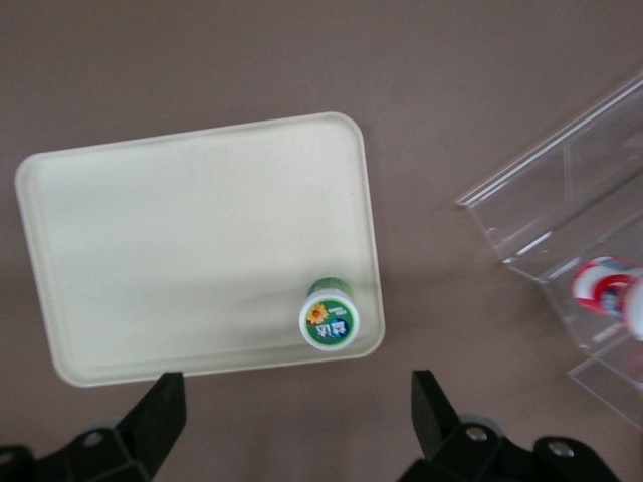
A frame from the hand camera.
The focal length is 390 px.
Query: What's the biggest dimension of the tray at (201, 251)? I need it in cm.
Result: Approx. 39.6 centimetres
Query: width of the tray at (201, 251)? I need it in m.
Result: Approx. 0.276 metres
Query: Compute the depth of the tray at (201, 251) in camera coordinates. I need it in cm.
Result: Approx. 43.8 centimetres
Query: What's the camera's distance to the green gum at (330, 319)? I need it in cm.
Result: Approx. 33.1 centimetres
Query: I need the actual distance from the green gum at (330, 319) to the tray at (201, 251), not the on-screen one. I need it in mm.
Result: Approx. 188 millimetres
